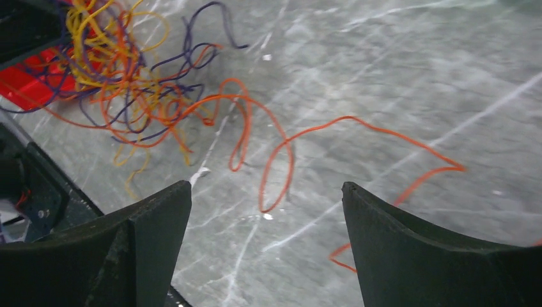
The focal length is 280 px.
What distance is pixel (186, 103) from the camera at (centimeters)? Digits only. 28.4
Is pixel (341, 94) further back in the scene than pixel (365, 197)? (Y/N) Y
What is the distance between the camera and pixel (177, 109) (centimeters)? Digits only. 28.9
